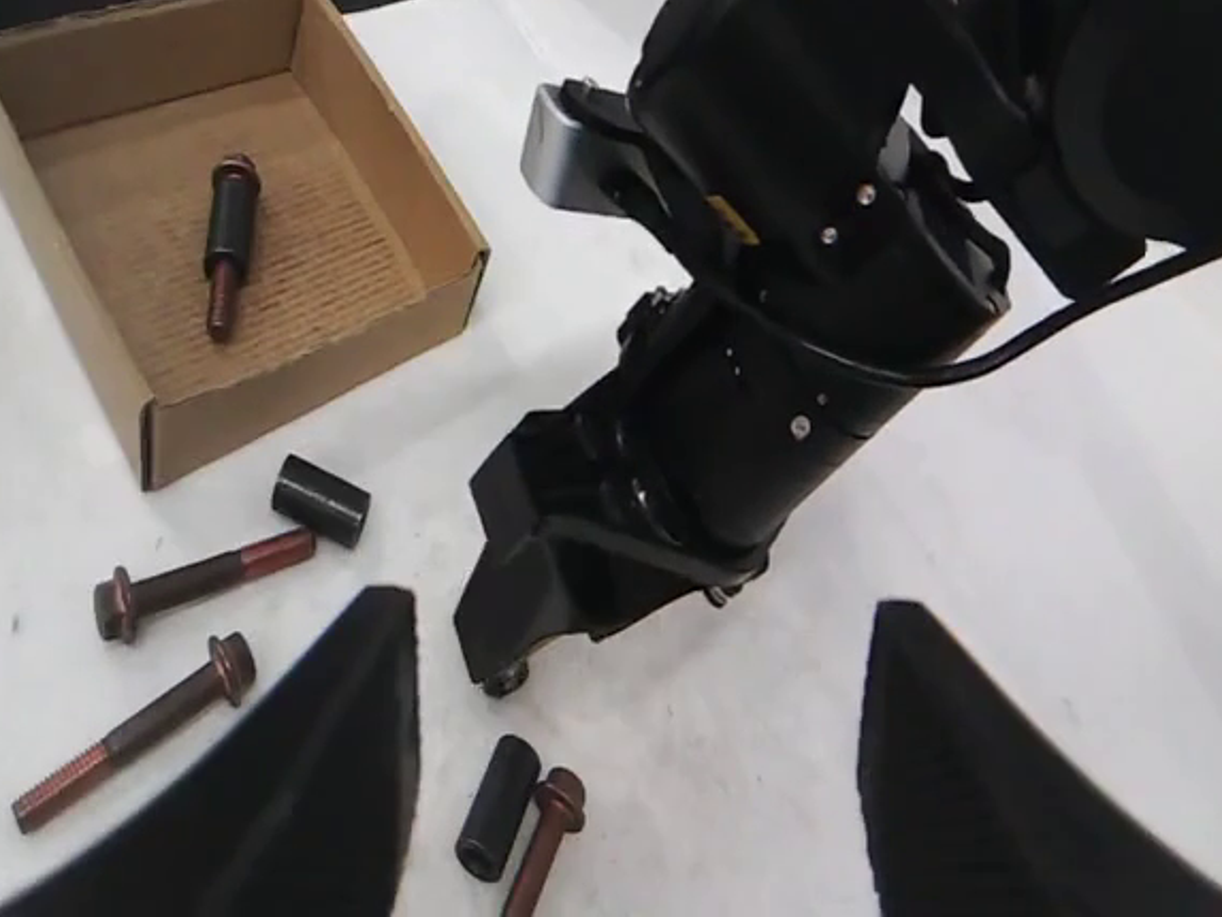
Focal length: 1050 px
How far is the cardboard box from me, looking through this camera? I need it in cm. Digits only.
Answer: 35.7
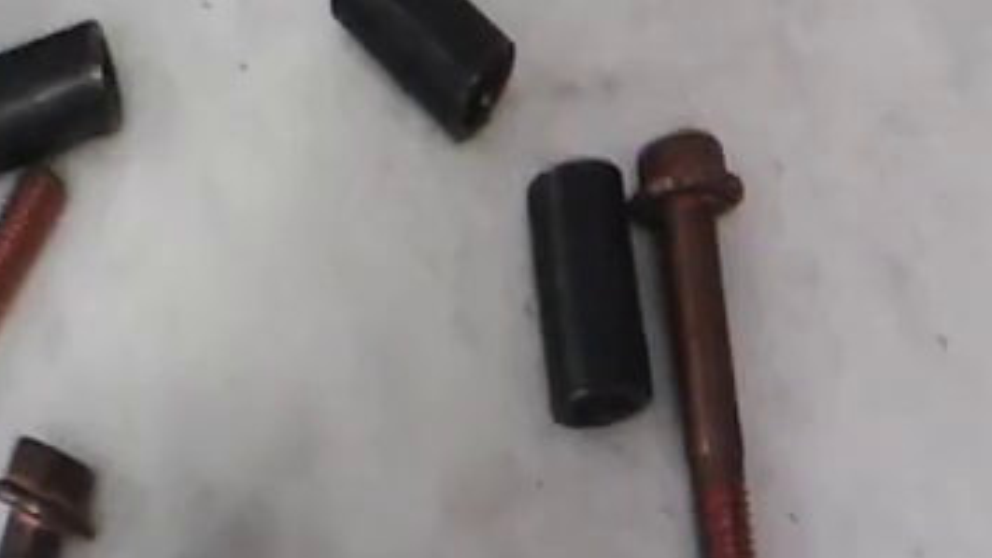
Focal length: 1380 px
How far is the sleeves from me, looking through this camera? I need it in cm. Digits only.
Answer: 20.0
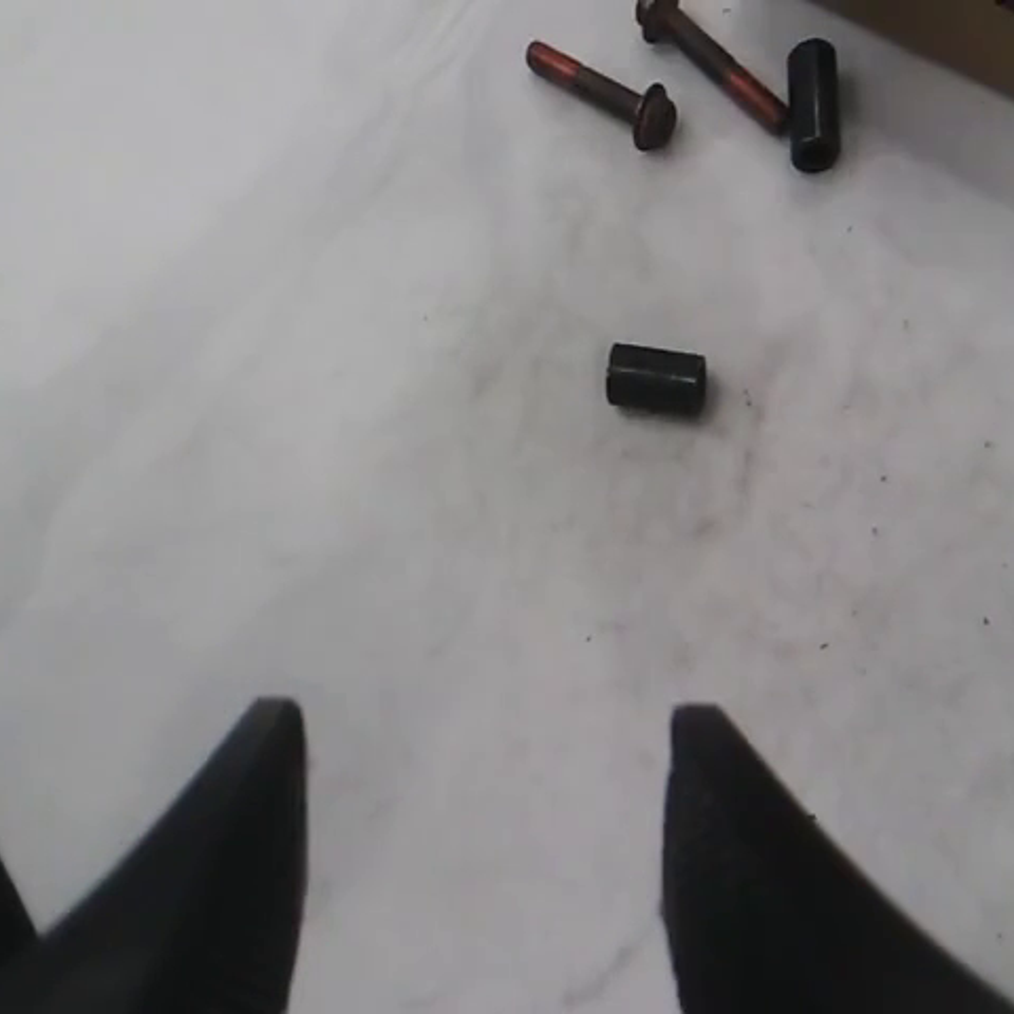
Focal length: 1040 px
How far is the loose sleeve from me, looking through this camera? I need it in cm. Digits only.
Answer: 31.4
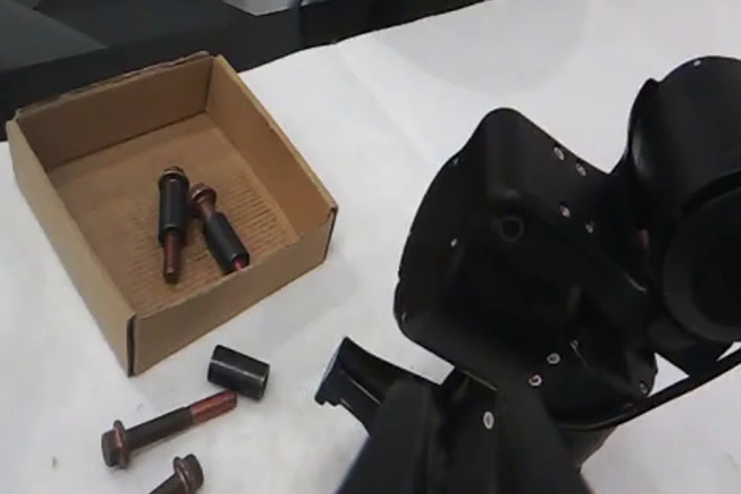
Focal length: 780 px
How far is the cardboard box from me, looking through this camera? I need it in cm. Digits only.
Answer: 49.3
